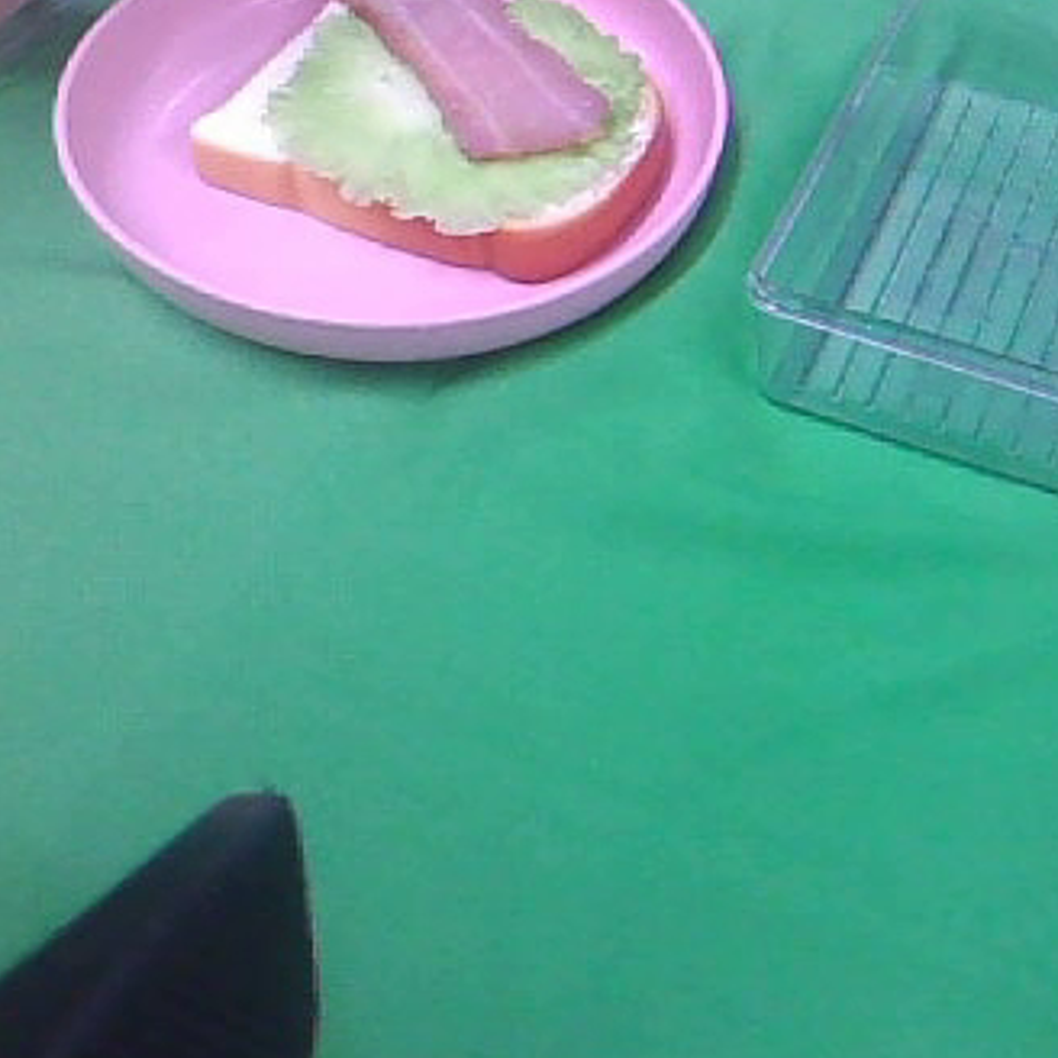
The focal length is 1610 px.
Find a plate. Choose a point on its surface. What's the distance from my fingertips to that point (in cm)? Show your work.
Where the fingertips would meet: pixel (744, 886), depth ~ 12.0 cm
Plate: pixel (272, 275), depth ~ 48.9 cm
Forward = object depth - fingertip depth = 48.9 - 12.0 = 36.9 cm
Right of the fingertips ~ -14.2 cm
Down from the fingertips ~ -8.9 cm
Distance = sqrt(forward**2 + right**2 + down**2) = sqrt(36.9**2 + (-14.2)**2 + (-8.9)**2) = 40.5 cm
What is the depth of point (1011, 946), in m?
0.37
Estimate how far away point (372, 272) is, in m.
0.49
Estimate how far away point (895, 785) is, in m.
0.39
